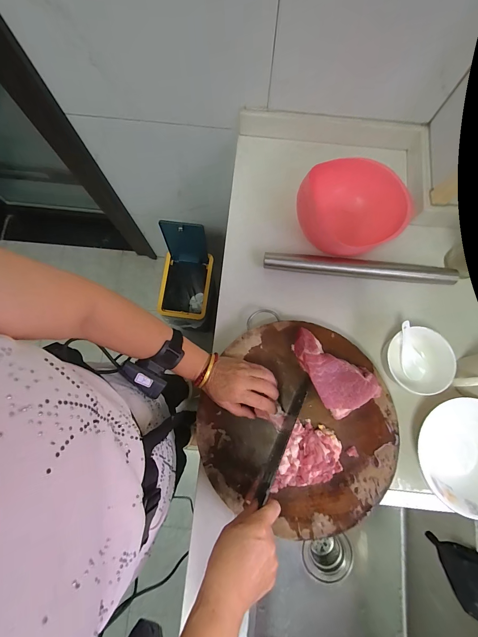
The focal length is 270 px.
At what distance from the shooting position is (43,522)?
16.5cm

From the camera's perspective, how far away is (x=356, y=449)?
444mm

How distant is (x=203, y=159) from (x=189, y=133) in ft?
0.44

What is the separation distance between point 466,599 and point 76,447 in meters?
0.65

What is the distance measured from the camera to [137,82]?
577 millimetres

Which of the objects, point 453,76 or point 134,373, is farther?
point 453,76

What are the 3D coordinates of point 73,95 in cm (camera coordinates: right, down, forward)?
(-37.0, -49.7, 60.5)

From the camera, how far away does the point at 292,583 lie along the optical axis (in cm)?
61.4

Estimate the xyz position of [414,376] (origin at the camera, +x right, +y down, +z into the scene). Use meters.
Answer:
(0.321, 0.106, 0.496)

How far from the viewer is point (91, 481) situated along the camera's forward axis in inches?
8.34

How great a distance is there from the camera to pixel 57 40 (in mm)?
502

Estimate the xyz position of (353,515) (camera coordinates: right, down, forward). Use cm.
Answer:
(18.2, 31.2, 42.8)

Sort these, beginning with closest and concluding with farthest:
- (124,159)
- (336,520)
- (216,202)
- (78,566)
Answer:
(78,566) → (336,520) → (124,159) → (216,202)

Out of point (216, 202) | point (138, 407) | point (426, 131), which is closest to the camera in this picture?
point (138, 407)

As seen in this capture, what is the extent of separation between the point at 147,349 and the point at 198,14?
62.0cm

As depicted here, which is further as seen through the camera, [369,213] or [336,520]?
[369,213]

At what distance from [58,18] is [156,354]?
609 millimetres

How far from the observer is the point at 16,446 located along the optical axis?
0.16m

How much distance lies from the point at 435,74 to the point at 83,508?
2.695 feet

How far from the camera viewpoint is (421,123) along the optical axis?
22.61 inches

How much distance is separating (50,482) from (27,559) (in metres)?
0.04

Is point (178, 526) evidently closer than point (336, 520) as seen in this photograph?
No

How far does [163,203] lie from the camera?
3.176ft
